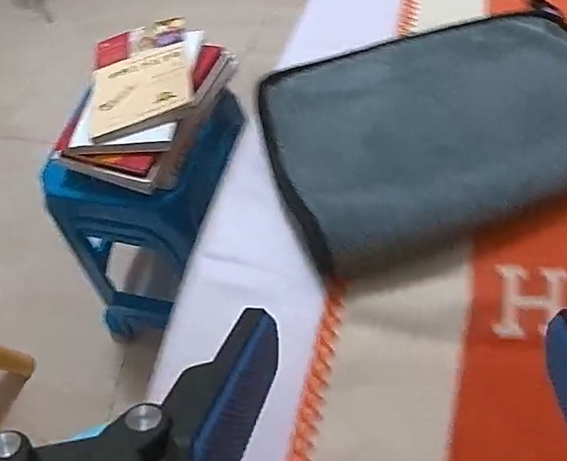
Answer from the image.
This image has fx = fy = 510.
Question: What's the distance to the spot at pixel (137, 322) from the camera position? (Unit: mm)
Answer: 1053 mm.

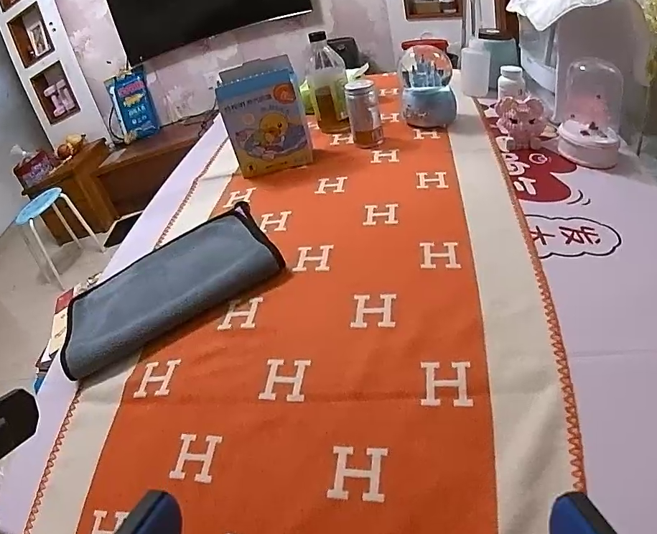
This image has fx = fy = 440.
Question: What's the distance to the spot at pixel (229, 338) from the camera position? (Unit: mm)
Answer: 460 mm.

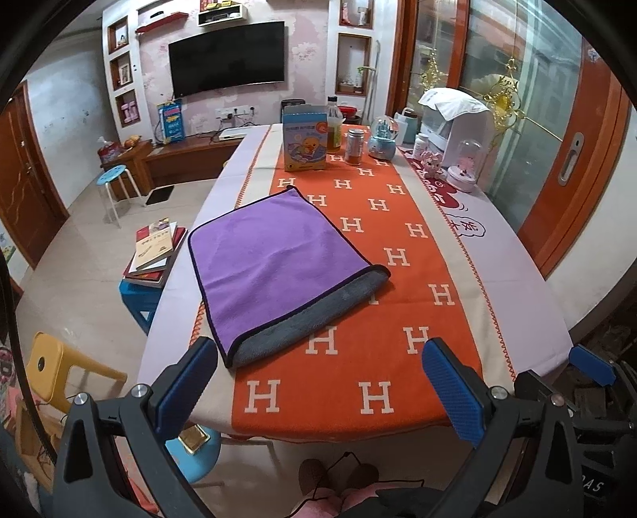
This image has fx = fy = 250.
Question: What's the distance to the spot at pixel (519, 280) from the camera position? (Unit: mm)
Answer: 435 mm.

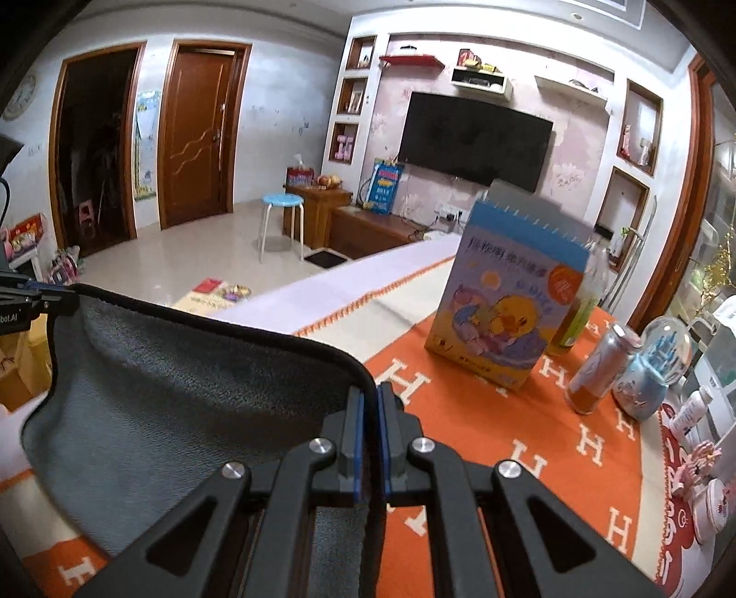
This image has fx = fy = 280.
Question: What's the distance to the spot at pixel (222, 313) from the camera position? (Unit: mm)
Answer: 304 mm.

